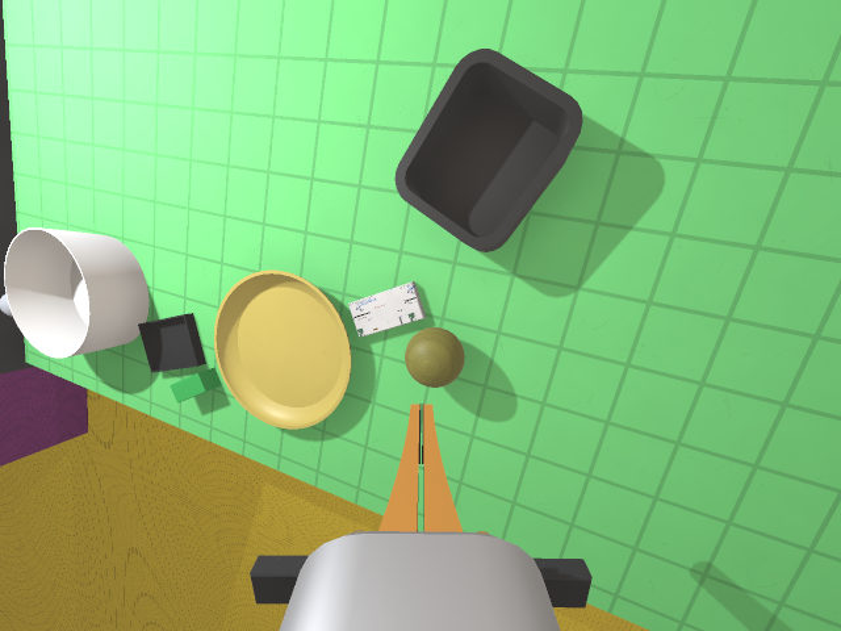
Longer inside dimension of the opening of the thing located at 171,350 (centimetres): 8.4 centimeters
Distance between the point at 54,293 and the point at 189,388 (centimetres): 27.3 centimeters
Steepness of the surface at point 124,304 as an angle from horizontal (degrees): 87°
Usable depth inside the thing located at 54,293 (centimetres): 6.2 centimeters
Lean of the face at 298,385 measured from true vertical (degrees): 90°
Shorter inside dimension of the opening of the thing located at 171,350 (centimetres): 6.5 centimeters
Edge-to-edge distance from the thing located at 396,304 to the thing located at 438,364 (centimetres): 1.3 centimeters
